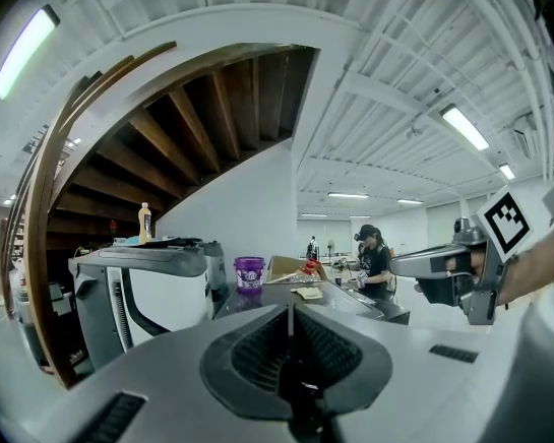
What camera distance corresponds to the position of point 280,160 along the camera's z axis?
1.90 meters

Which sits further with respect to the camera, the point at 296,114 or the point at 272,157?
the point at 272,157

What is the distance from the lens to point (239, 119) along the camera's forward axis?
1303 millimetres

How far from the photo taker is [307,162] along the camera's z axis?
2725mm

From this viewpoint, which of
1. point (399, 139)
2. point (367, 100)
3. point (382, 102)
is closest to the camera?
point (382, 102)

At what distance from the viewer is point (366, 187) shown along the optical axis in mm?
3709

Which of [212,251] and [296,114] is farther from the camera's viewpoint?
[296,114]

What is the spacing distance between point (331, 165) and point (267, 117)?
174.0 centimetres

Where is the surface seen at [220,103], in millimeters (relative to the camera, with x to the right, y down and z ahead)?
(-419, -850, 938)

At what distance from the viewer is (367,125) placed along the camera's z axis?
5.444 ft

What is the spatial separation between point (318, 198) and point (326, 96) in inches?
125.00

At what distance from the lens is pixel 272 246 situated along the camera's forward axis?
174.1 centimetres

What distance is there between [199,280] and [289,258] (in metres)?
1.00

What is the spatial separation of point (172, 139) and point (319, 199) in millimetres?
3740

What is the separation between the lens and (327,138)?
207.0cm

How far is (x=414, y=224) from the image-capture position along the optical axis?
166.03 inches

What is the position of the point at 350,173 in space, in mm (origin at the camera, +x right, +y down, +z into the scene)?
(1555, -1061, 3029)

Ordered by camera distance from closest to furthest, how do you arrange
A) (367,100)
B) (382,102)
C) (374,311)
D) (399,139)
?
(374,311) < (382,102) < (367,100) < (399,139)

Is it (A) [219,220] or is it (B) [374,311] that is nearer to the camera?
(B) [374,311]

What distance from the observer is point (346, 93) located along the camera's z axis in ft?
4.03

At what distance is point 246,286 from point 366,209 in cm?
515.4

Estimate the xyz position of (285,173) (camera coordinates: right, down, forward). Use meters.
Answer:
(0.097, -0.608, 1.891)

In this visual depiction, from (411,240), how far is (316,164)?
4.49 m
